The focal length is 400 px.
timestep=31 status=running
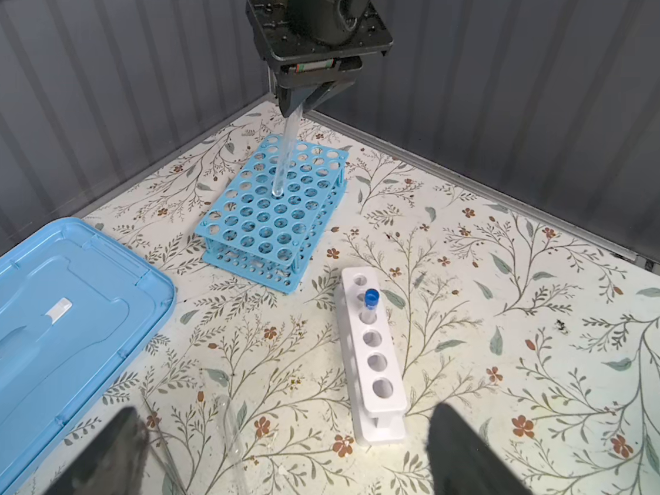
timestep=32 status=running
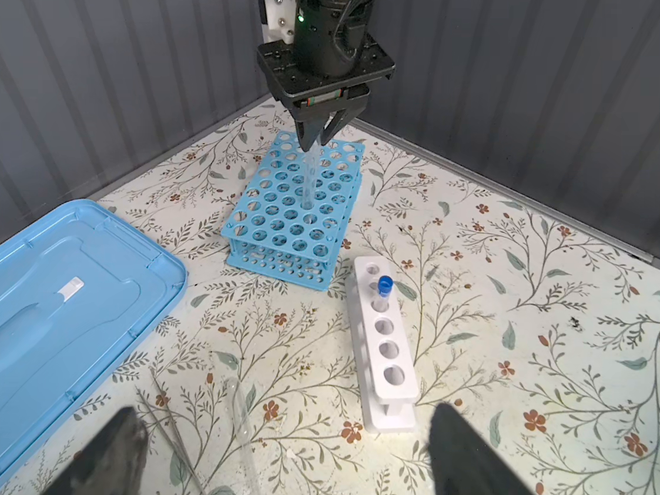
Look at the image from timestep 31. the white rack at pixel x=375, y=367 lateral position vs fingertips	Right by 8.7cm
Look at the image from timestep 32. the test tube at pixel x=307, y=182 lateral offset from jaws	Right by 3.2cm
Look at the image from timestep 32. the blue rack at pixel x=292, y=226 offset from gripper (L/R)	Right by 1.6cm
